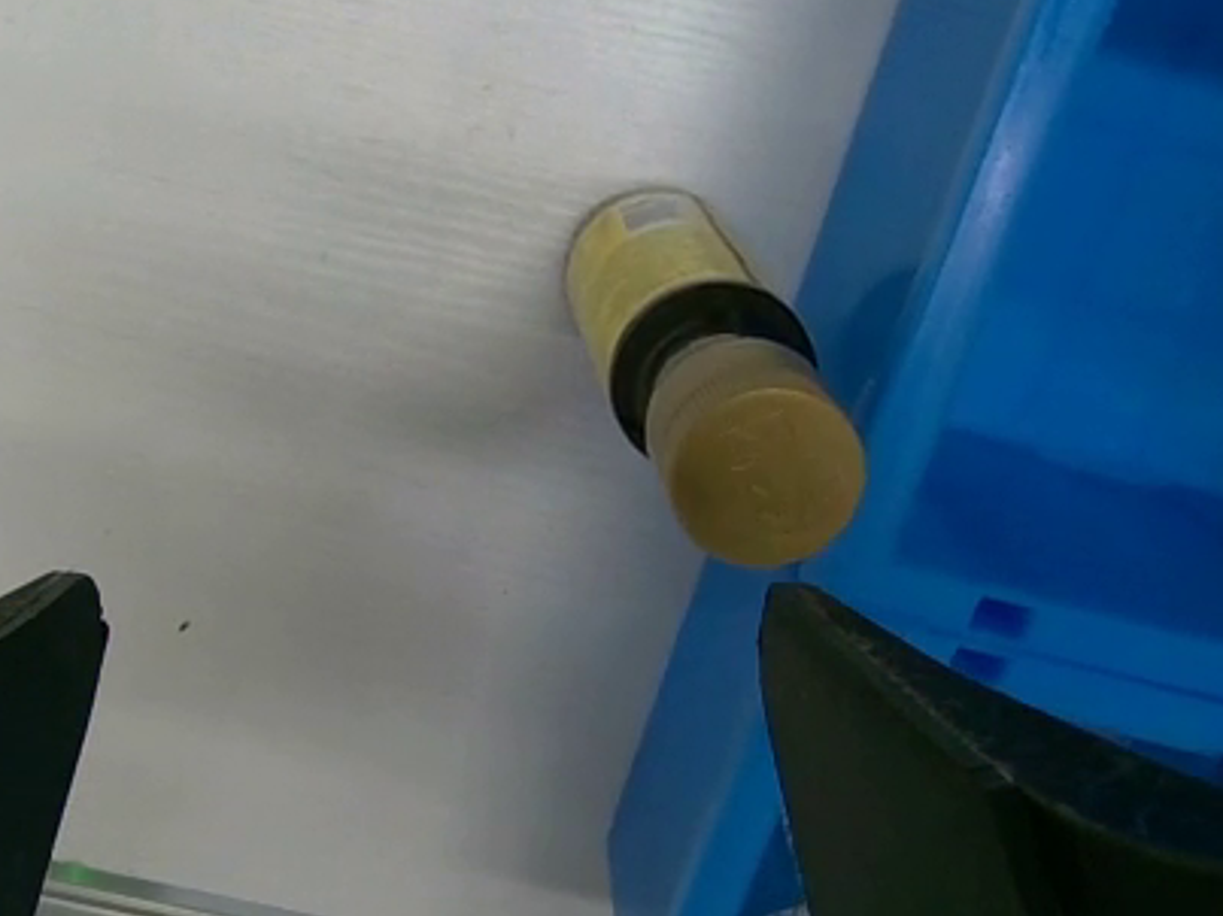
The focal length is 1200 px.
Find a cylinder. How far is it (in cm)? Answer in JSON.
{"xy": [708, 368], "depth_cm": 17.7}
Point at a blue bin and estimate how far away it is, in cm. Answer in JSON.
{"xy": [1133, 292], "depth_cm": 30.5}
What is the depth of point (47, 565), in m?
0.34
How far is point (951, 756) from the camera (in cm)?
8.9
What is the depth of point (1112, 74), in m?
0.29
